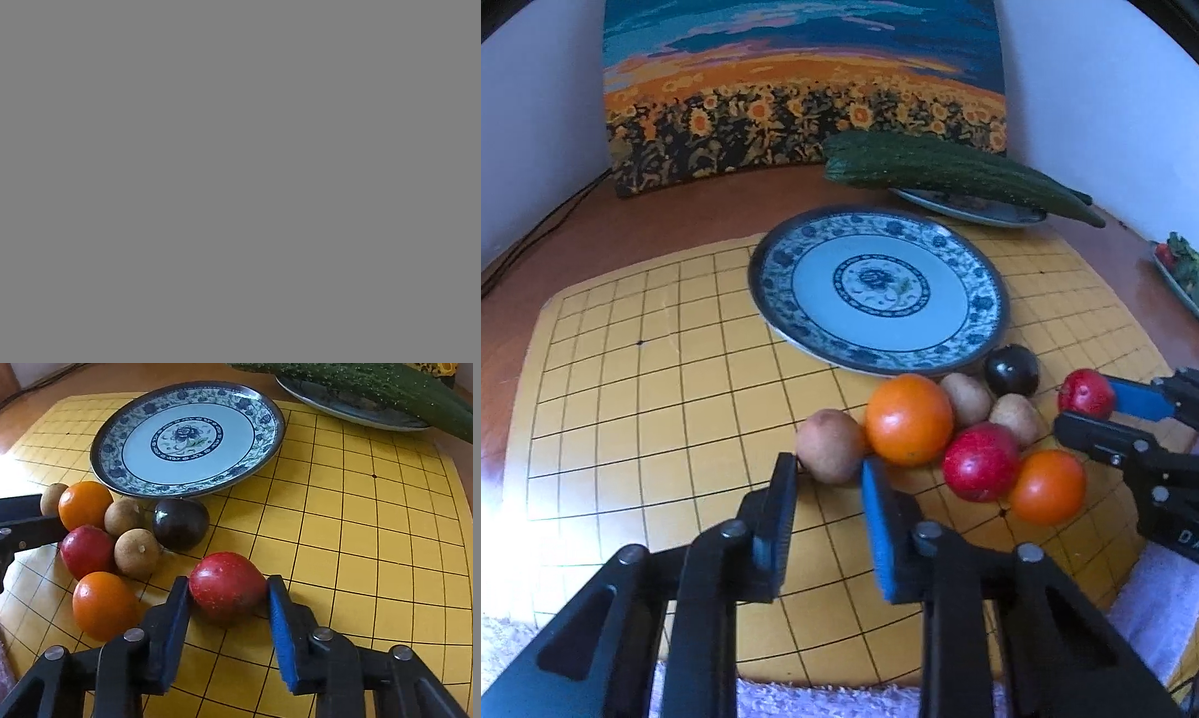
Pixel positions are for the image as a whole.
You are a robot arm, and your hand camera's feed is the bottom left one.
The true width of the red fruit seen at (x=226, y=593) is 28 mm.
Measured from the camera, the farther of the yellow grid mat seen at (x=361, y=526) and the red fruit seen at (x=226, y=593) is the yellow grid mat.
